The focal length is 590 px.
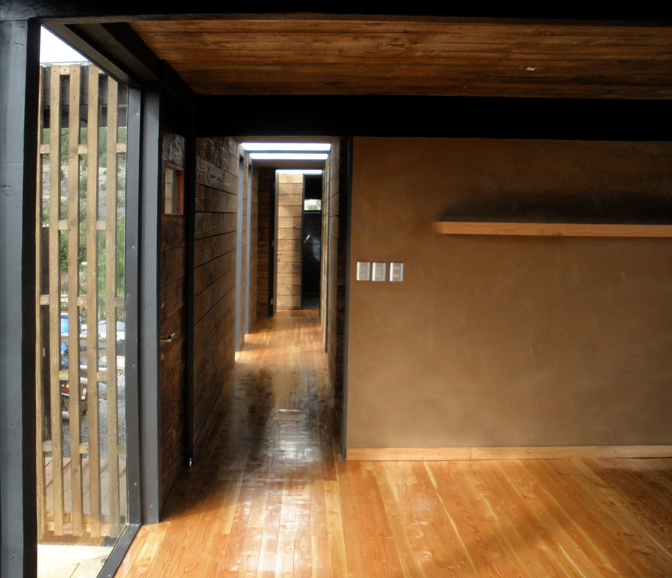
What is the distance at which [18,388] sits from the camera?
1645 mm

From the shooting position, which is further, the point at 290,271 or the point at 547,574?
the point at 290,271

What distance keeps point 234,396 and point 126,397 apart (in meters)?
2.27

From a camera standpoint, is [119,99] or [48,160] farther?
[119,99]

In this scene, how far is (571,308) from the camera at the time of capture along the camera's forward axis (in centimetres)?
386

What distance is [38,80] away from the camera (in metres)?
1.69

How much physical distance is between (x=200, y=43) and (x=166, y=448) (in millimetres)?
2071

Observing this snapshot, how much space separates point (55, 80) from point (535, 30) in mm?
1845

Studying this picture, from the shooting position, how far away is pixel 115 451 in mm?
2730

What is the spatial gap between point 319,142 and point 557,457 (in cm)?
364

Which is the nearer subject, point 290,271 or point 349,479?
point 349,479

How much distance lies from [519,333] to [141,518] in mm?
2502

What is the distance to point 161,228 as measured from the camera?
9.69 ft

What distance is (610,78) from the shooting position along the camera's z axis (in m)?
3.08

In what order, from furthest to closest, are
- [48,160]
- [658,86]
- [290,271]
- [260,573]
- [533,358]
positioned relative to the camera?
[290,271] > [533,358] > [658,86] > [260,573] > [48,160]

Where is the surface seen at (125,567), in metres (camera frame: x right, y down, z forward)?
(-0.93, 1.23, 2.61)

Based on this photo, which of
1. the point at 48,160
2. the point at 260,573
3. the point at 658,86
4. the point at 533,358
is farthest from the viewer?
the point at 533,358

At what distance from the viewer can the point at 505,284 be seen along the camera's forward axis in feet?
12.5

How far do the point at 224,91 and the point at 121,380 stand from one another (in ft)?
5.82

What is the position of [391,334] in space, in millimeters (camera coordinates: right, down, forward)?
(360, 296, 3816)

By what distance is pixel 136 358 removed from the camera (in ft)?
9.38

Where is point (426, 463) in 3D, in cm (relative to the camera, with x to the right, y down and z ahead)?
(59, 114, 386)

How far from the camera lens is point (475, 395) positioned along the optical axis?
3891mm
